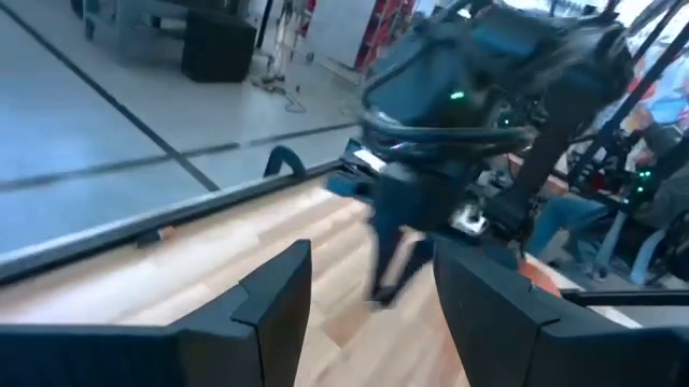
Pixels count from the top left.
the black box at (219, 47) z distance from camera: 3371 mm
